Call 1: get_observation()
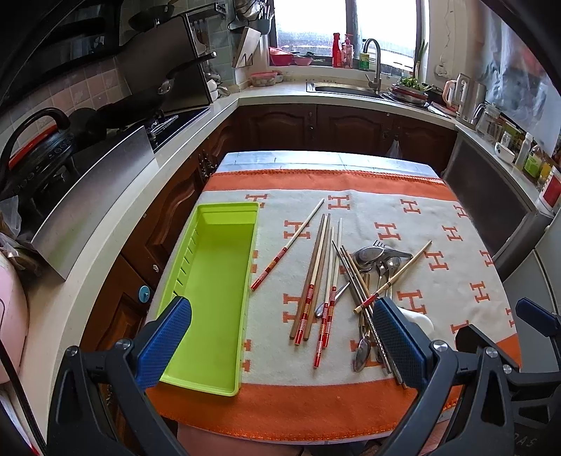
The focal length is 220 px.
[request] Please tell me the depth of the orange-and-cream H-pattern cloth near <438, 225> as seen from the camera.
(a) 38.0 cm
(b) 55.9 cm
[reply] a
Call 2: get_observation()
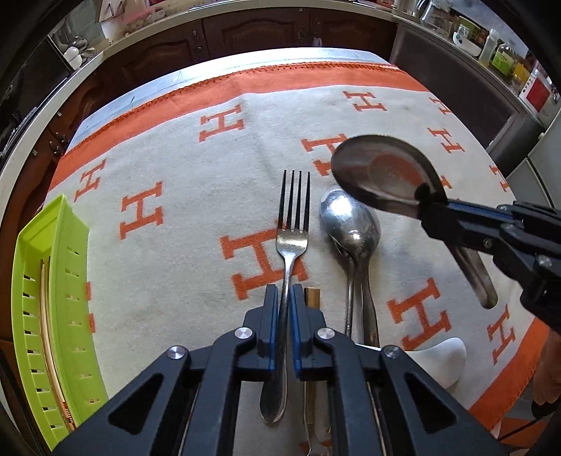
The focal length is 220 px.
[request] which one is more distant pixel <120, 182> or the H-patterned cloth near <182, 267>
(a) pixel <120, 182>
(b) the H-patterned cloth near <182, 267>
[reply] a
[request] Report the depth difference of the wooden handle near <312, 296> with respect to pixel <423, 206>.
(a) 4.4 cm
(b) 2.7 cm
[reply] b
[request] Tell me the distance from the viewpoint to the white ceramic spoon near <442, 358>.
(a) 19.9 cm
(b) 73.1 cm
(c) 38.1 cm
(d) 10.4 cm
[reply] d
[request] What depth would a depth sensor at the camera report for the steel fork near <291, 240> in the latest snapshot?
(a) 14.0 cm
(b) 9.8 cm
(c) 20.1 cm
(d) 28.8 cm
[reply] a
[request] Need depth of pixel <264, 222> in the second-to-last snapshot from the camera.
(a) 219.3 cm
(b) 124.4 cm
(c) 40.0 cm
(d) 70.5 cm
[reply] c
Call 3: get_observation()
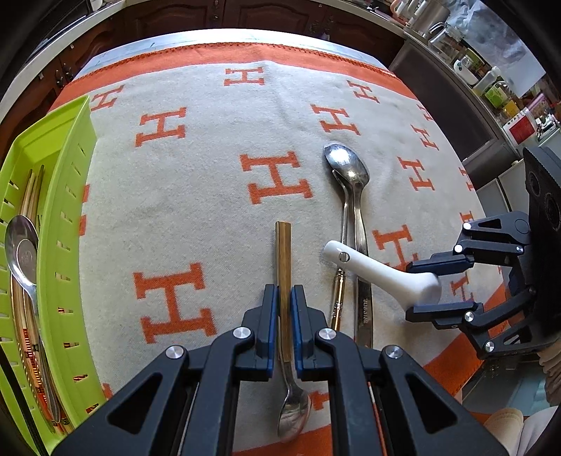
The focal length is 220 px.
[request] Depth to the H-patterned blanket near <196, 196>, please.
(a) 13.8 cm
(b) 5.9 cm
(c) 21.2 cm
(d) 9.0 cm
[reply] a
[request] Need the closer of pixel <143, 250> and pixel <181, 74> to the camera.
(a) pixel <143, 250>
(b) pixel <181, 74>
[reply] a
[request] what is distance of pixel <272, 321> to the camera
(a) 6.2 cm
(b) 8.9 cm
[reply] b
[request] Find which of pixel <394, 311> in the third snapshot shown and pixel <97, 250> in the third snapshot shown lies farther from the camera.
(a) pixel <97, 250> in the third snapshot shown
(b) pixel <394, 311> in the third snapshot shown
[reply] b
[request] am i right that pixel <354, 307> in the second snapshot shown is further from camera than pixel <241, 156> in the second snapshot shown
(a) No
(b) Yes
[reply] a
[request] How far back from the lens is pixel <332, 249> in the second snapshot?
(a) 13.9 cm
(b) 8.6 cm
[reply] a
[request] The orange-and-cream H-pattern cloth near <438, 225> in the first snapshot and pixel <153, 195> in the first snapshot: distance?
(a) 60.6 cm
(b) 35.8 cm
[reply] a
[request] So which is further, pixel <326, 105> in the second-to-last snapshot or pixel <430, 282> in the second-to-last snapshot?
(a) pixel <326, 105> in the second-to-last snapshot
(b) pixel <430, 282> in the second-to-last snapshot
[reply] a
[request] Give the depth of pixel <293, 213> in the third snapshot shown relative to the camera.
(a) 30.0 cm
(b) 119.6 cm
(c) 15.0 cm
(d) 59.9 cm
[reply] c
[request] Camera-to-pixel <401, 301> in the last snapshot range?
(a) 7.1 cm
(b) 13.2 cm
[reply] b
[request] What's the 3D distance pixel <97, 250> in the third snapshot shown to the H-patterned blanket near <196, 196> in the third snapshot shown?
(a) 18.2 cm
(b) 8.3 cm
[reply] b
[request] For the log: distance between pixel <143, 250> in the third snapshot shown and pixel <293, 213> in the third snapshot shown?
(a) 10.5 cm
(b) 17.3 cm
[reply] a
